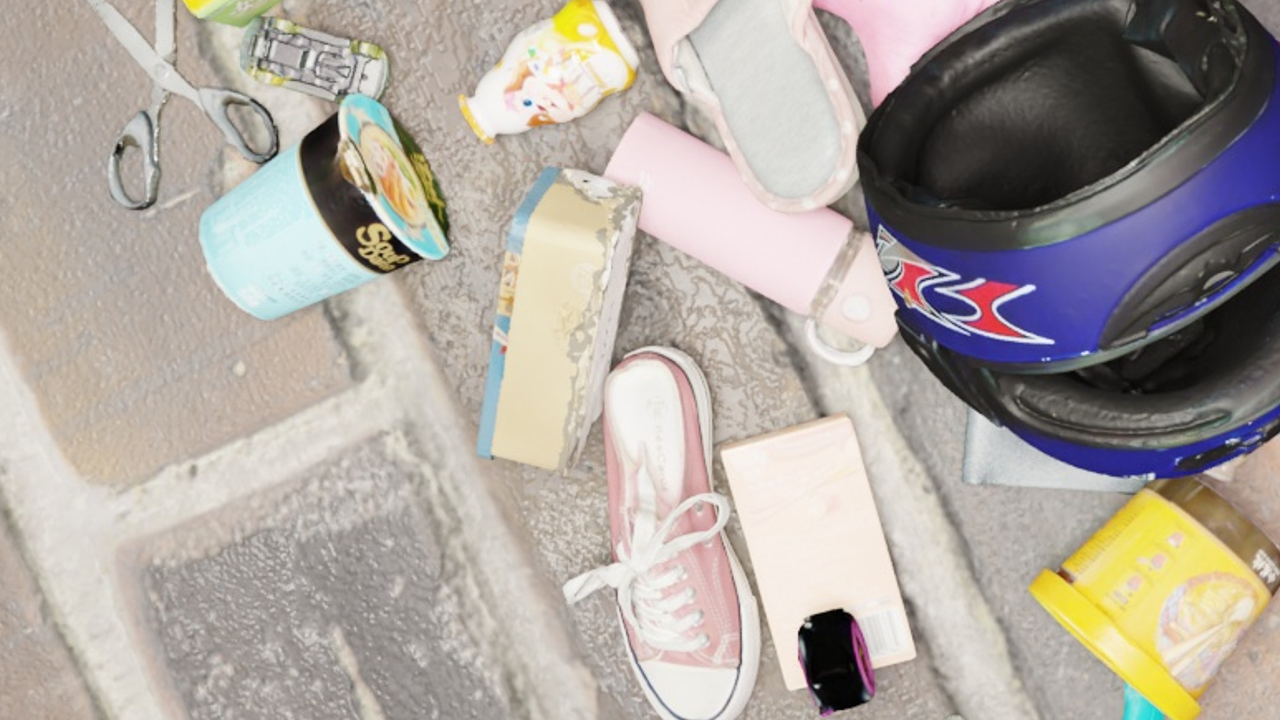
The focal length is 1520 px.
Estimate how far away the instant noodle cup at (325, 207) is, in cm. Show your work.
Opposite edges: (201, 253), (428, 169)
Physical size across the line of sight ≈ 14.5 cm
Size in pixels = √((428 − 201)² + (253 − 169)²) = 242 px
Distance from the camera = focal length × physical size / size in pixels = 1520 × 14.5 / 242 = 91.1 cm
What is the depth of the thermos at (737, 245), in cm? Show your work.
Opposite edges: (620, 138), (896, 334)
Physical size across the line of sight ≈ 20.6 cm
Size in pixels = √((896 − 620)² + (334 − 138)²) = 339 px
Distance from the camera = focal length × physical size / size in pixels = 1520 × 20.6 / 339 = 92.4 cm
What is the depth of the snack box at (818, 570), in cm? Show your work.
Opposite edges: (806, 422), (876, 668)
Physical size across the line of sight ≈ 16.0 cm
Size in pixels = √((876 − 806)² + (668 − 422)²) = 256 px
Distance from the camera = focal length × physical size / size in pixels = 1520 × 16.0 / 256 = 95.0 cm
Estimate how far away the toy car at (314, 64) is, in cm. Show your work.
Opposite edges: (241, 42), (387, 82)
Physical size across the line of sight ≈ 9.3 cm
Size in pixels = √((387 − 241)² + (82 − 42)²) = 151 px
Distance from the camera = focal length × physical size / size in pixels = 1520 × 9.3 / 151 = 93.6 cm
